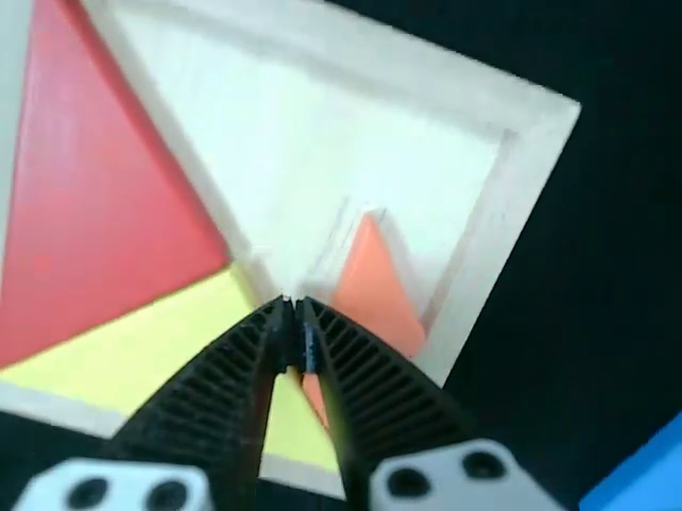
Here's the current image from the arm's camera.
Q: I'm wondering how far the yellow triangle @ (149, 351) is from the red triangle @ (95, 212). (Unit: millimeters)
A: 39 mm
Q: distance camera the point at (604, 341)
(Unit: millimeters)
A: 133 mm
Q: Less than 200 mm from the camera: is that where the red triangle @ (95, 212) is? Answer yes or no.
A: Yes
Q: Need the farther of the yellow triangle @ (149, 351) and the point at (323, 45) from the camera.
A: The yellow triangle @ (149, 351)
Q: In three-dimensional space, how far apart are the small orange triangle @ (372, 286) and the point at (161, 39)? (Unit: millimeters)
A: 75 mm
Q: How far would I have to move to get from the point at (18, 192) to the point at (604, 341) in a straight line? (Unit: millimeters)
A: 154 mm
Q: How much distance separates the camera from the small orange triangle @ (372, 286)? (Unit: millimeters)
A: 124 mm
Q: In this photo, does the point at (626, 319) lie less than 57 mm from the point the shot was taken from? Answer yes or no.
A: No
